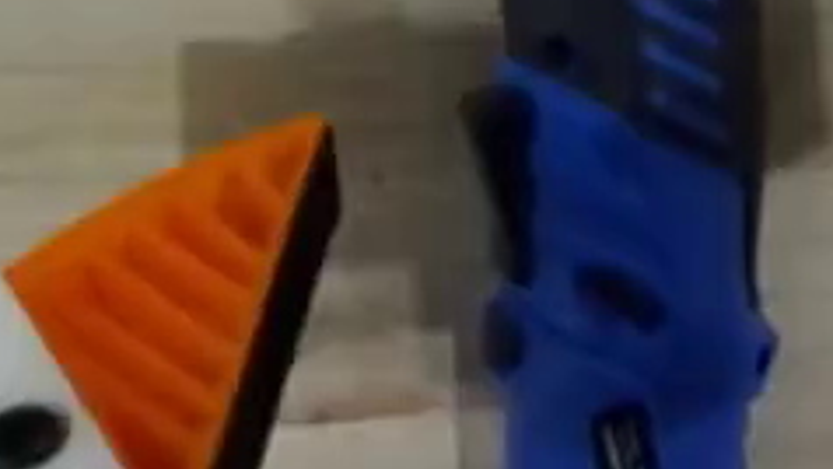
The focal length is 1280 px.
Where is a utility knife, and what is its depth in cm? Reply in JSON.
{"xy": [624, 337], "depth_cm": 22.3}
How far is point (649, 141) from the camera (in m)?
0.218
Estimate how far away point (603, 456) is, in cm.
22.5
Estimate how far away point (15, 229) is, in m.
0.243
